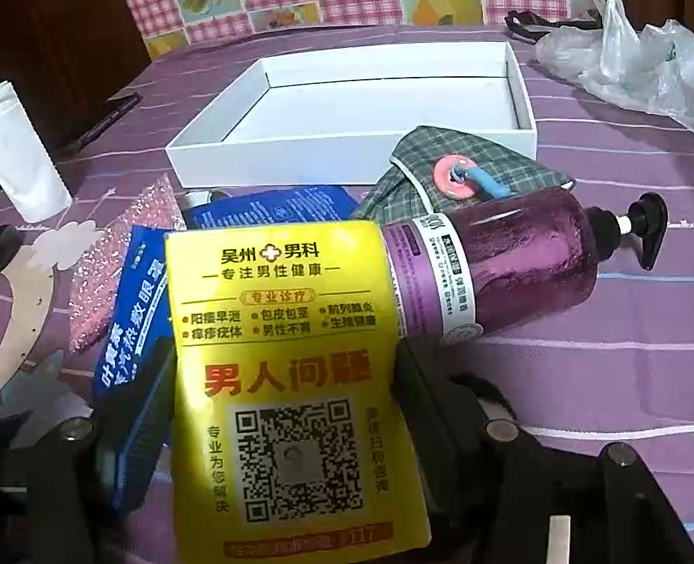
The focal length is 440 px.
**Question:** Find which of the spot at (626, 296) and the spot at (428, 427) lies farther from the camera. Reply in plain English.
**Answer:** Looks like the spot at (626, 296).

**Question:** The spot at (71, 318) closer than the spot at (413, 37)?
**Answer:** yes

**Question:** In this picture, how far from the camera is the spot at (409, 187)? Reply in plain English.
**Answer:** Maybe 21.5 centimetres.

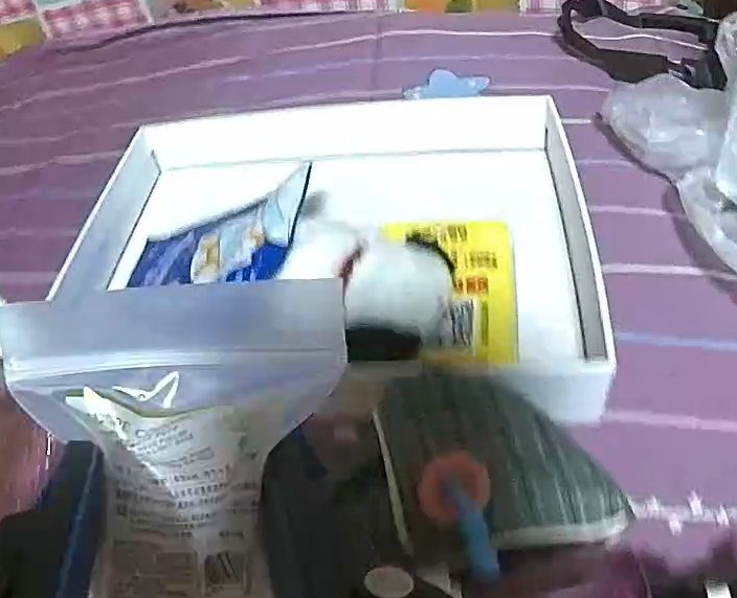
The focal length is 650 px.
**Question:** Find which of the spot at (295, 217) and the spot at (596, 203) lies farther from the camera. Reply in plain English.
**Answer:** Looks like the spot at (596, 203).

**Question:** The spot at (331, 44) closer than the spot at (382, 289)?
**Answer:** no

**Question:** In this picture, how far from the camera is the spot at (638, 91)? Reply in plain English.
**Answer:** Maybe 34.8 centimetres.

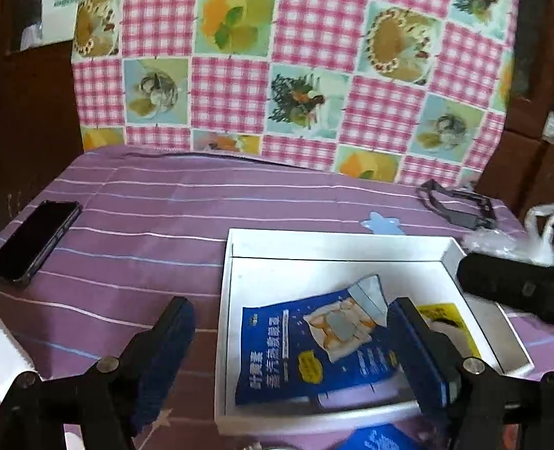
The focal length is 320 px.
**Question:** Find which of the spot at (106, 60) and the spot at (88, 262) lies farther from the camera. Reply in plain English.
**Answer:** Looks like the spot at (106, 60).

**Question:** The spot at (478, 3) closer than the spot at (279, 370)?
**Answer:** no

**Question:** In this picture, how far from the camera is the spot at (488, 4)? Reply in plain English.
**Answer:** Maybe 31.4 centimetres.

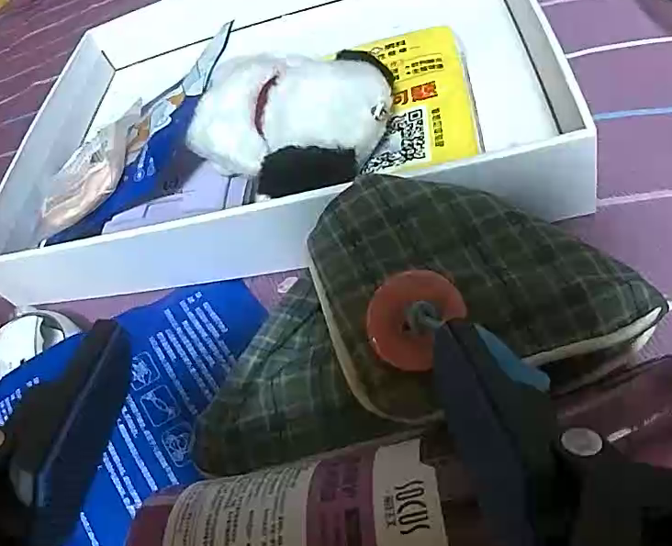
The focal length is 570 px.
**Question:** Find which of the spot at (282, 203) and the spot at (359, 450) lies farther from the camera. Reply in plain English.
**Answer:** Looks like the spot at (282, 203).

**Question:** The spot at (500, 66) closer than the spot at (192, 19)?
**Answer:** yes

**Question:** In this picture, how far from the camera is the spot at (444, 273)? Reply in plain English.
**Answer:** Maybe 14.1 centimetres.

